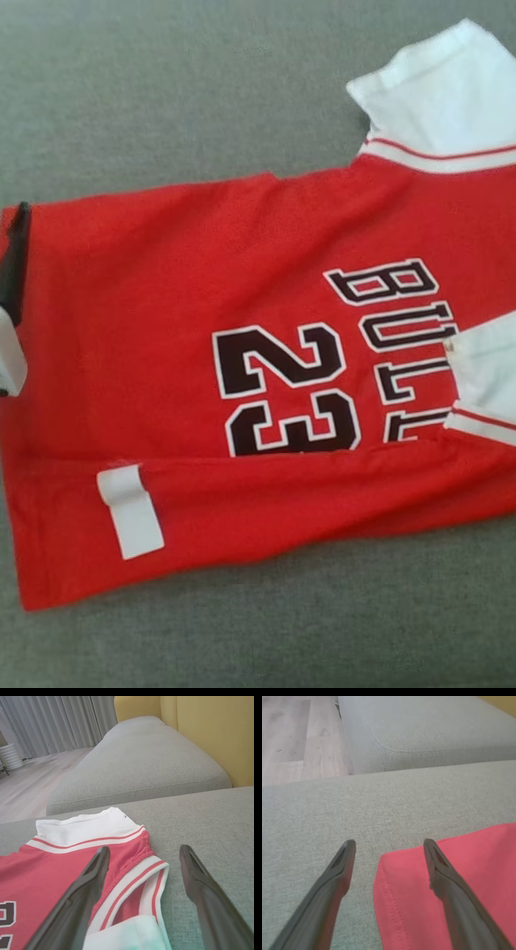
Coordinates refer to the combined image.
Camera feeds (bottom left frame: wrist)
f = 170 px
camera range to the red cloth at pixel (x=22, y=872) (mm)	198
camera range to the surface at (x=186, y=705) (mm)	983
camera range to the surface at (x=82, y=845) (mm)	215
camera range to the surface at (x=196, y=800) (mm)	290
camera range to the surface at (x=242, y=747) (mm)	442
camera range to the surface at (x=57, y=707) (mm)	3207
